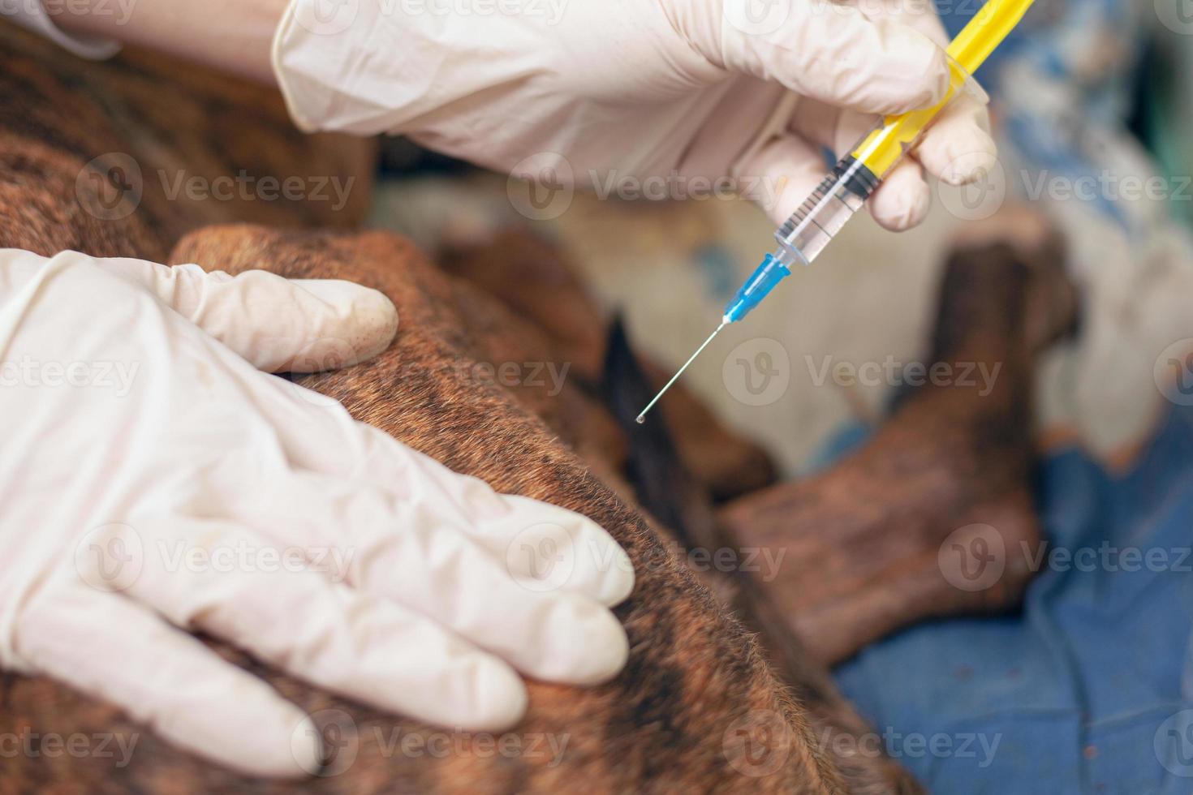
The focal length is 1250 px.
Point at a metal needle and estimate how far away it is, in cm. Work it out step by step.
Location: (680, 372)
Opposite edges: (636, 421), (725, 320)
Apparent size = sqrt((725 - 636)^2 + (421 - 320)^2) = 135 px
Actual size: about 2.8 cm
Distance = focal length * actual size / apparent size = 1250 * 2.8 / 135 = 25.9 cm
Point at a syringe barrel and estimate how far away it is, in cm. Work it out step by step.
Location: (863, 173)
Opposite edges: (779, 256), (967, 73)
Apparent size = sqrt((967 - 779)^2 + (256 - 73)^2) = 262 px
Actual size: about 5.1 cm
Distance = focal length * actual size / apparent size = 1250 * 5.1 / 262 = 24.3 cm
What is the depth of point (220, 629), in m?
0.18
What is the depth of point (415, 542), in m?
0.19
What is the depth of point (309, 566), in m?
0.19
